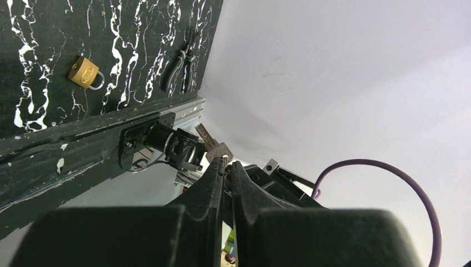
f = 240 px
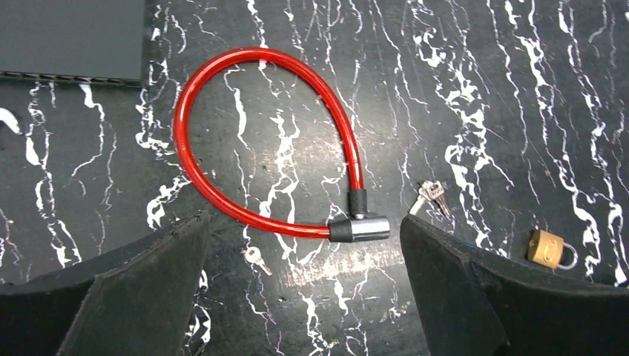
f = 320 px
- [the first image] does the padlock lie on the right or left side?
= left
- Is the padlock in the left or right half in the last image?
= right
